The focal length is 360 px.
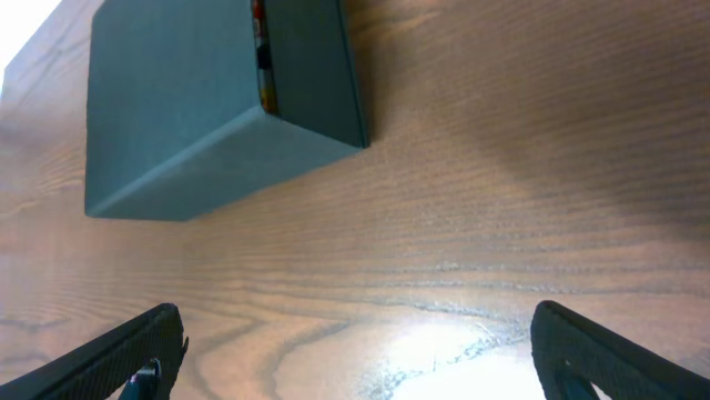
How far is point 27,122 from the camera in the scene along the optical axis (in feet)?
2.12

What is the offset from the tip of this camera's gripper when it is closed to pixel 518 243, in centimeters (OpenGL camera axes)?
(8.4, 1.2, -8.5)

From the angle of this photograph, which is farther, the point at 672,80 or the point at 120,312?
the point at 120,312

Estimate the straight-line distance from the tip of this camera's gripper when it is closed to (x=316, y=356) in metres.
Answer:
0.16

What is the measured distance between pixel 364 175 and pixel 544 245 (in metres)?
0.11

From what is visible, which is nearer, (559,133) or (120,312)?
(559,133)

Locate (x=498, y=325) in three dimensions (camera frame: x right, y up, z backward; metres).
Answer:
(0.074, -0.064, -0.181)

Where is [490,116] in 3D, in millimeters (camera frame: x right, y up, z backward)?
(75, 44, -193)

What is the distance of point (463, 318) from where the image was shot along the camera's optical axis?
191 millimetres

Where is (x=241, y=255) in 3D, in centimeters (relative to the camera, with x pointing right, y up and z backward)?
(-8.9, -4.6, -29.2)

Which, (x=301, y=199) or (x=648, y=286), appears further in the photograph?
(x=301, y=199)

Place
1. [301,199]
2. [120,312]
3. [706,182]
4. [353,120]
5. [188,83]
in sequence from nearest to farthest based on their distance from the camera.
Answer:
[706,182] → [188,83] → [353,120] → [301,199] → [120,312]

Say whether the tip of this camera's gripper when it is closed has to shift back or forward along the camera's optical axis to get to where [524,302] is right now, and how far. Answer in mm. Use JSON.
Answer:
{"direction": "forward", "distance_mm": 81}

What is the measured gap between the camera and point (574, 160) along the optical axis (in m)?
0.17

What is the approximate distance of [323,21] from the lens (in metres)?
0.22

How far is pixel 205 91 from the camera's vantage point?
184 millimetres

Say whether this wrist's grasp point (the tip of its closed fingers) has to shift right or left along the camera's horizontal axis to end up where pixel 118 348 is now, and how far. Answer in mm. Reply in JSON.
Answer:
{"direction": "left", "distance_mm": 47}

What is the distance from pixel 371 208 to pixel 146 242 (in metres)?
0.27

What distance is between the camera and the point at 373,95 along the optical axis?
23.7 centimetres

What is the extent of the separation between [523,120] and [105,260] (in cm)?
46.0

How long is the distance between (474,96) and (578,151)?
6.1 cm

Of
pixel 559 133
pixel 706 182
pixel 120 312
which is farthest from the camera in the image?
pixel 120 312

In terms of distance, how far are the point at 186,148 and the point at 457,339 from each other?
176mm

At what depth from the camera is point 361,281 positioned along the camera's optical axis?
0.23 meters

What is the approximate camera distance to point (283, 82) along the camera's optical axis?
0.571ft

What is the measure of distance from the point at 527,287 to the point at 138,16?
0.29m

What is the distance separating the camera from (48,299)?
0.51m
